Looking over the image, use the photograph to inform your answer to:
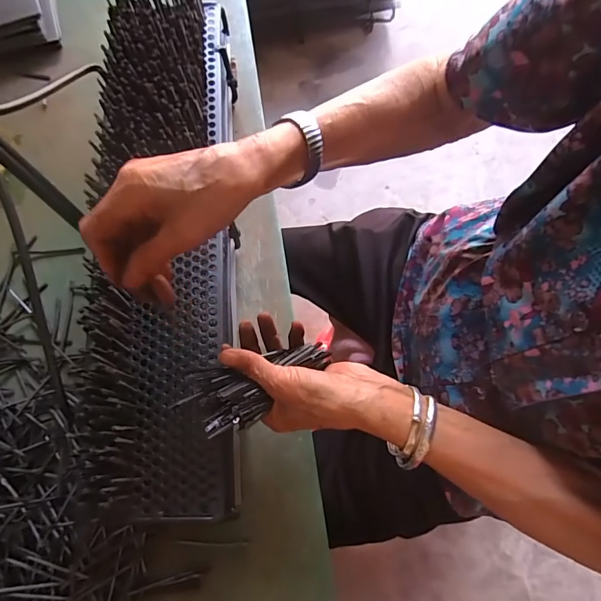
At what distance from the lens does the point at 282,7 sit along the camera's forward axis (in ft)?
4.168

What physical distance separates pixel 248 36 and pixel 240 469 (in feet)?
2.035

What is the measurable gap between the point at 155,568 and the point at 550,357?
1.347ft

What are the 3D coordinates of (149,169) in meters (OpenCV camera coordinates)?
(-0.098, -0.081, 0.254)

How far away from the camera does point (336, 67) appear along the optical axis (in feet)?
5.043

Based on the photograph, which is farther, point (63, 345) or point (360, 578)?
point (360, 578)

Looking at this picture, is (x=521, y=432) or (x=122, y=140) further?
(x=122, y=140)

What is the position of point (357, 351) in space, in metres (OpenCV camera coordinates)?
(0.082, 0.082, 0.593)

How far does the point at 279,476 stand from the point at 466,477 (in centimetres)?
19.8

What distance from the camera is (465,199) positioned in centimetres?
129.4

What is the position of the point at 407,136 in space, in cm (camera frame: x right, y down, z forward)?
(9.5, -14.6, 39.2)

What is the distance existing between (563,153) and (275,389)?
0.251 meters

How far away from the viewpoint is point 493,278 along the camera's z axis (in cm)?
33.9

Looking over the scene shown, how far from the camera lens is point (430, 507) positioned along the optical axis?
466 mm

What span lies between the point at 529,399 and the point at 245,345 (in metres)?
0.233

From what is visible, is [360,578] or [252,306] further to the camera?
[360,578]

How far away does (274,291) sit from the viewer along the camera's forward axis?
0.487m

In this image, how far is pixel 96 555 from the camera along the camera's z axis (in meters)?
0.366

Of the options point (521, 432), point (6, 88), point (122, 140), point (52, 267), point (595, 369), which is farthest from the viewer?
point (6, 88)

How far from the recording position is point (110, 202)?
253mm

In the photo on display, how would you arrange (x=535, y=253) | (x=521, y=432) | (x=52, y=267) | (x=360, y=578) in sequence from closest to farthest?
1. (x=535, y=253)
2. (x=521, y=432)
3. (x=52, y=267)
4. (x=360, y=578)

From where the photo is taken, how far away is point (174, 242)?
0.903 feet

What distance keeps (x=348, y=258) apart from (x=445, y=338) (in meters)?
0.213
